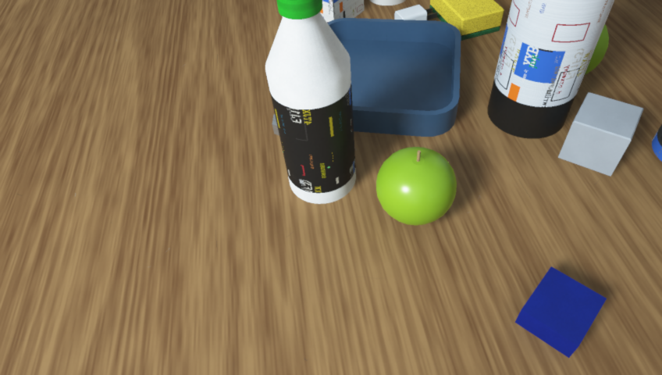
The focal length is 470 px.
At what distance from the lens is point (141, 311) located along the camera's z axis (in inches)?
14.52

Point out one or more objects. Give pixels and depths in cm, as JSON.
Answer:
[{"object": "sponge", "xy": [469, 16], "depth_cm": 55.5}, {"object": "tray", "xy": [402, 74], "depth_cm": 53.5}, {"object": "block", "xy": [560, 312], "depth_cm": 32.2}, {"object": "bottle", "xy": [312, 103], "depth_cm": 33.8}]

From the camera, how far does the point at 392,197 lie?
1.212 feet

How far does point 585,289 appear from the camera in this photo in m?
0.331

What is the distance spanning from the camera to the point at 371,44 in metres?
0.578

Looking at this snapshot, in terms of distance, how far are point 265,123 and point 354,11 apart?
22.6cm

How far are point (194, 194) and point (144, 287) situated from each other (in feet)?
0.328

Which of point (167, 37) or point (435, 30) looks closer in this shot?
point (435, 30)

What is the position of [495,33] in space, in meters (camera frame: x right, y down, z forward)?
(0.203, -0.190, 0.580)

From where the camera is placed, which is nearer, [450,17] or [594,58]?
[594,58]

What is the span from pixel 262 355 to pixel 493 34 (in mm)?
463

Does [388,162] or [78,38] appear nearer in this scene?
[388,162]

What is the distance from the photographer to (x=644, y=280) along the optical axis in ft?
1.164

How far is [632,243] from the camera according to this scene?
376 mm

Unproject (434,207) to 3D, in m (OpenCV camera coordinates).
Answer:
(0.080, 0.015, 0.366)

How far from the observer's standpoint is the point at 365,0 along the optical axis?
0.654 m

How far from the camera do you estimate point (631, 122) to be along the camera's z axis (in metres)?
0.399

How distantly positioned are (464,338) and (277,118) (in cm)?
21.5
